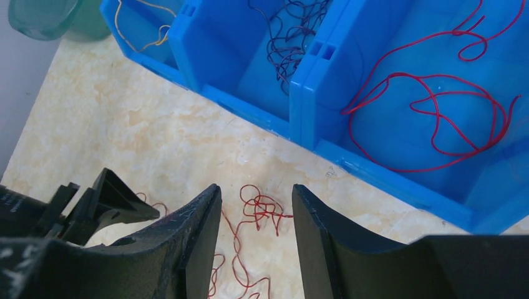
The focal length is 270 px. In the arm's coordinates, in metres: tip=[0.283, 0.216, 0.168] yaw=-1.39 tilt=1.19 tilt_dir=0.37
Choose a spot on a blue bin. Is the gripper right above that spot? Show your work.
Blue bin: pixel (144, 15)
Where the gripper would land: (320, 207)
Error right in the image ≈ -0.211 m
Error up in the image ≈ 0.260 m
Image right, in the arm's axes = (cos(yaw), sin(yaw)) = (cos(-1.39), sin(-1.39)) = (0.180, -0.984)
Image up, in the arm's axes = (-sin(yaw), cos(yaw)) = (0.984, 0.180)
Move = error right × image right + error up × image up = -0.211 × (0.180, -0.984) + 0.260 × (0.984, 0.180) = (0.218, 0.254) m
New position = tip + move = (0.283, 0.216) + (0.218, 0.254) = (0.501, 0.470) m
Distance to move = √(0.218² + 0.254²) = 0.335 m
Lined up (within 0.02 m)? 0.335 ≥ 0.02, so no
